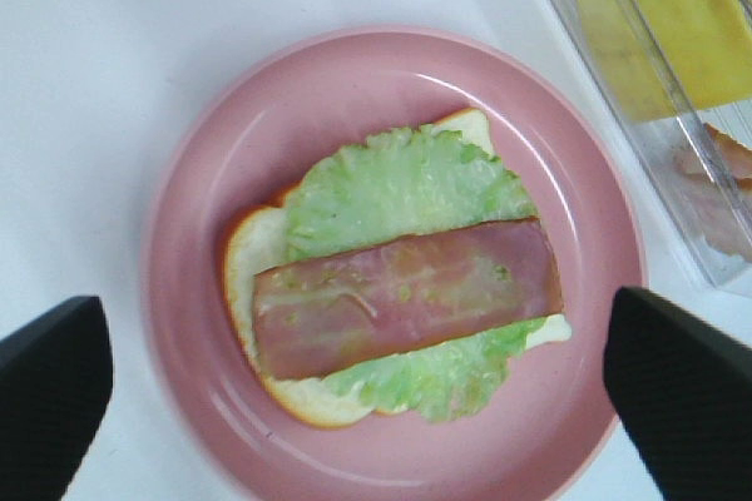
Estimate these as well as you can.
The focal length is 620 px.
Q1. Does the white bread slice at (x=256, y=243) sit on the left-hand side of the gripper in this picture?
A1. yes

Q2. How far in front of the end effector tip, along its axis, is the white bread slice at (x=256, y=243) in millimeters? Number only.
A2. 112

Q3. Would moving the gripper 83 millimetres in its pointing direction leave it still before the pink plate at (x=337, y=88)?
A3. yes

